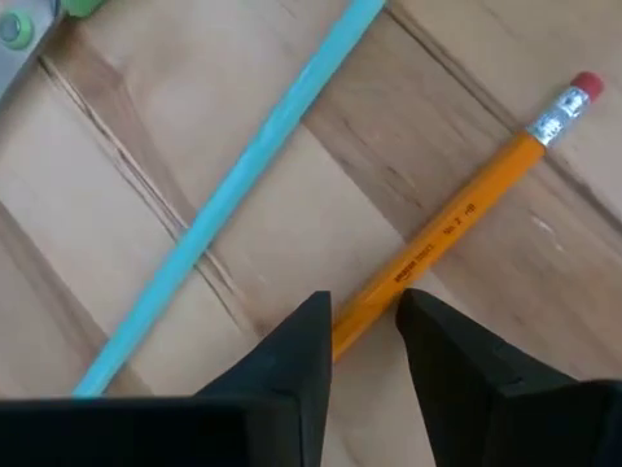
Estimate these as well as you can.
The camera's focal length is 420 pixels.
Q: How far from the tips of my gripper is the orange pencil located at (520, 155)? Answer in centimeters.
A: About 5.2 cm from the orange pencil located at (520, 155).
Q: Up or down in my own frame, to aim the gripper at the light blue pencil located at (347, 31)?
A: In the tool frame, the vertical direction toward the light blue pencil located at (347, 31) is up.
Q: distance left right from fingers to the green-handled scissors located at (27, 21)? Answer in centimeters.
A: 9.4 cm to the left.
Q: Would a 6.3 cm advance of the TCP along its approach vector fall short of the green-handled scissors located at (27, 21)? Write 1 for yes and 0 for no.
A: 0
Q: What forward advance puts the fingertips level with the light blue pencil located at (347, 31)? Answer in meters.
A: Approximately 0.018 m.
